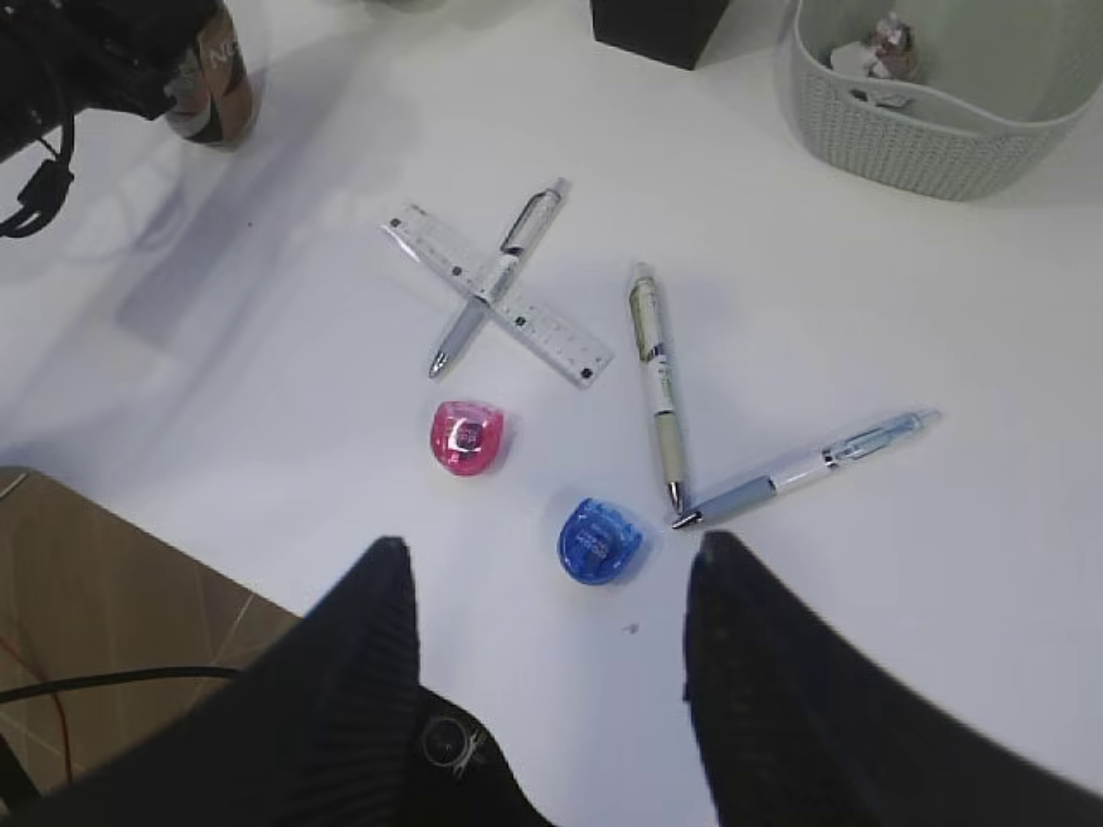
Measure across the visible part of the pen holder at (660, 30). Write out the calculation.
Physical size ≈ 7.6 cm
Endpoints: (595, 35), (710, 35)
Size in the image = 710 - 595 = 115 px
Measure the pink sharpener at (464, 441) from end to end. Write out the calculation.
Physical size ≈ 4.2 cm
Endpoints: (457, 475), (473, 402)
Size in the image = √((473 - 457)² + (475 - 402)²) = 75 px
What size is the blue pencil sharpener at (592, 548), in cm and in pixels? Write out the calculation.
Physical size ≈ 4.1 cm
Endpoints: (572, 577), (619, 514)
Size in the image = √((619 - 572)² + (577 - 514)²) = 79 px
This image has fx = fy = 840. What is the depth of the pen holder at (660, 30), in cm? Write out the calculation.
Distance = focal length × physical size / size in the image = 840 × 7.6 / 115 = 55.5 cm
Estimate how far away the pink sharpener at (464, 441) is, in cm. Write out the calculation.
Distance = focal length × physical size / size in the image = 840 × 4.2 / 75 = 47.0 cm
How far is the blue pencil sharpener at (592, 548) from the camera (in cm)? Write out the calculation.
Distance = focal length × physical size / size in the image = 840 × 4.1 / 79 = 43.6 cm
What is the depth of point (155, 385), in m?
0.52
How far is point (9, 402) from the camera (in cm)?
53.4
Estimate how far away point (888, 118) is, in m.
0.43
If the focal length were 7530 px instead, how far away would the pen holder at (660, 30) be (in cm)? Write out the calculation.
Distance = focal length × physical size / size in the image = 7530 × 7.6 / 115 = 497.6 cm
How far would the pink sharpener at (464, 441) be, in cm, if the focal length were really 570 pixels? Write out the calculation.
Distance = focal length × physical size / size in the image = 570 × 4.2 / 75 = 31.9 cm
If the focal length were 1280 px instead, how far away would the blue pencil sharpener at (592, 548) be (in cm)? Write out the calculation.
Distance = focal length × physical size / size in the image = 1280 × 4.1 / 79 = 66.4 cm
